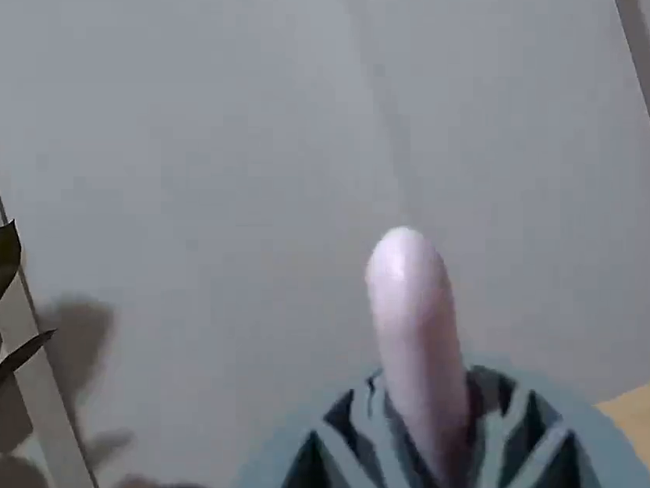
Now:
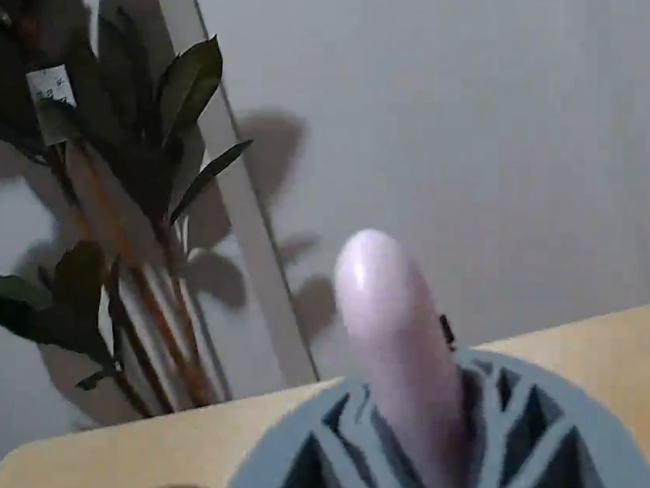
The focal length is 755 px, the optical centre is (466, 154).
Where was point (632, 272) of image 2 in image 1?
hidden
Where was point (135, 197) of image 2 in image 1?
out of view
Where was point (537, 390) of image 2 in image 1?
on the gripper
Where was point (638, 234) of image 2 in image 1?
hidden
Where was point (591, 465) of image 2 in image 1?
on the gripper
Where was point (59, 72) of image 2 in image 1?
out of view
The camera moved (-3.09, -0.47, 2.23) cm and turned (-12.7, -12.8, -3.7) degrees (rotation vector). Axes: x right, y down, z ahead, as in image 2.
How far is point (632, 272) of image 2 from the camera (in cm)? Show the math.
Match in image 1: hidden, so can't triangulate
Depth by eye ≈ 182.3 cm
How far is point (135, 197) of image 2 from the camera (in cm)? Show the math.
Match in image 1: out of view, so can't triangulate
Depth by eye ≈ 150.3 cm
